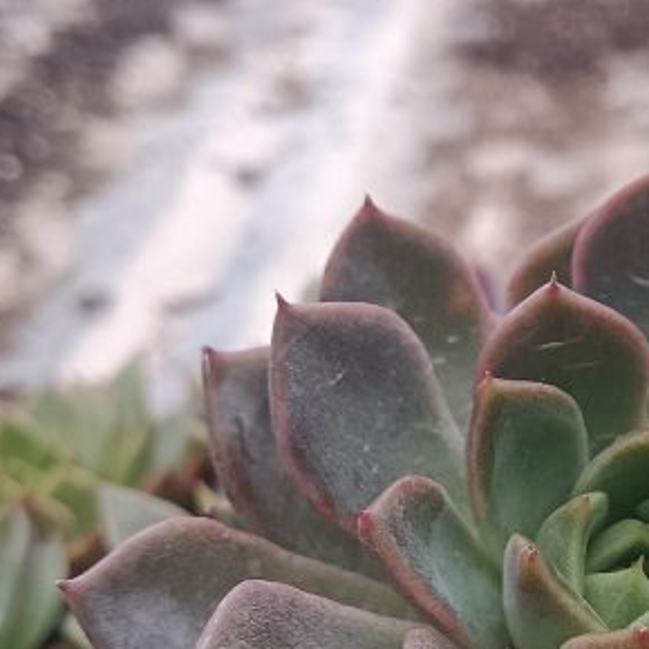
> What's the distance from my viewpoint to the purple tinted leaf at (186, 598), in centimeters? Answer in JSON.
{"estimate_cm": 27.8}
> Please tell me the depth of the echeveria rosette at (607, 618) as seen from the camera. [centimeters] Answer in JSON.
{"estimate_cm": 28.0}
